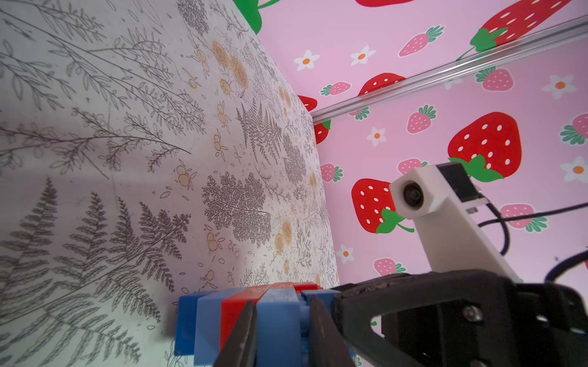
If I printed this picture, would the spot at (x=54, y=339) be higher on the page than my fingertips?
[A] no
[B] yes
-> [A] no
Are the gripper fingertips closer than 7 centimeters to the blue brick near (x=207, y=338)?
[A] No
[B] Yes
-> [B] Yes
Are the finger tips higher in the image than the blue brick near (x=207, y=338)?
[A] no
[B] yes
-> [B] yes
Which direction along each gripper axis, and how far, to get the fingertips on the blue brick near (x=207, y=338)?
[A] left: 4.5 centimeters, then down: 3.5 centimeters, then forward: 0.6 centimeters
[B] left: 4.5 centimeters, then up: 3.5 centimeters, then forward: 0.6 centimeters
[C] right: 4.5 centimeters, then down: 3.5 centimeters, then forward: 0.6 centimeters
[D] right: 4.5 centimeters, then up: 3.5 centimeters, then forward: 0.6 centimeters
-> [A] left: 4.5 centimeters, then down: 3.5 centimeters, then forward: 0.6 centimeters
